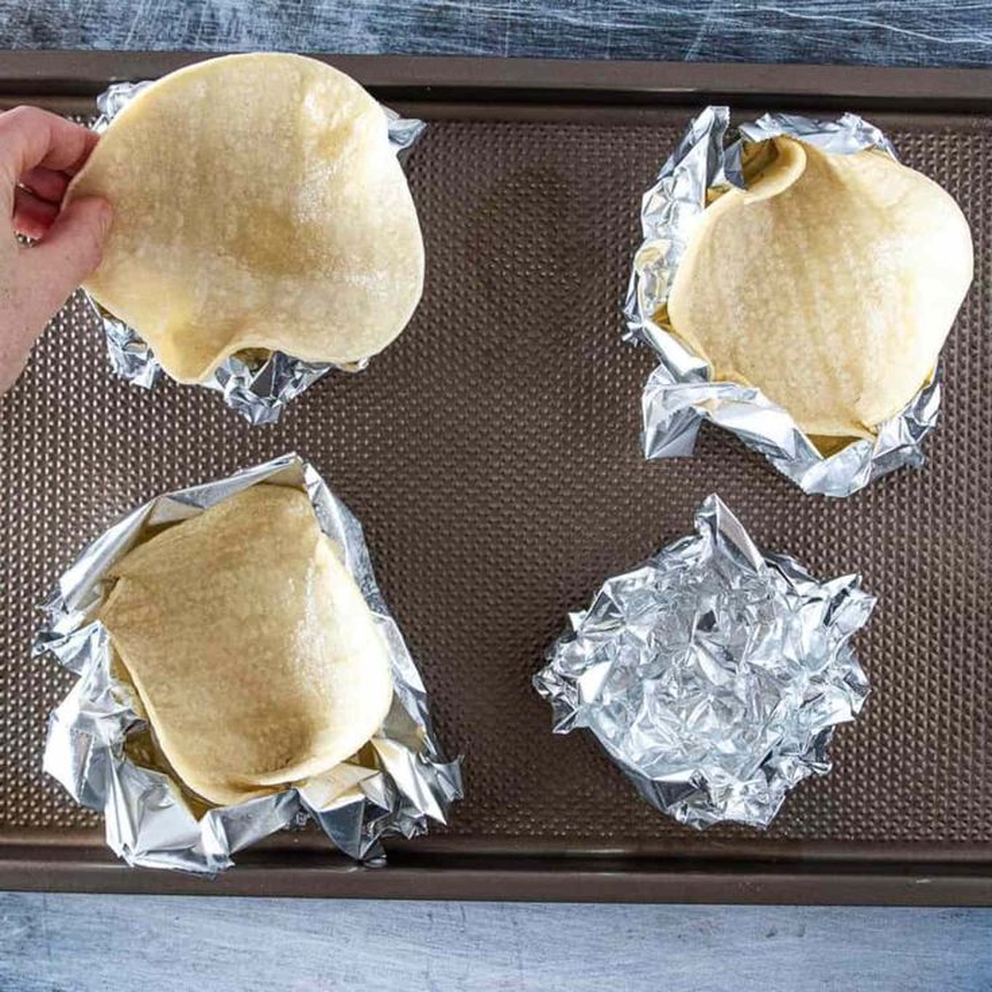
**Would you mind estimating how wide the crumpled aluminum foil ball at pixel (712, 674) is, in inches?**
5 inches

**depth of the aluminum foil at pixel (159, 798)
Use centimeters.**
66 centimeters

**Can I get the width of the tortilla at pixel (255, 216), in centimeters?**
14 centimeters

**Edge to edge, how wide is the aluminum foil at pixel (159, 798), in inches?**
7 inches

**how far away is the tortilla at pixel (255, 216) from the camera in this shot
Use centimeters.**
65 centimeters

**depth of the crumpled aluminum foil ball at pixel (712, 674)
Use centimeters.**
68 centimeters

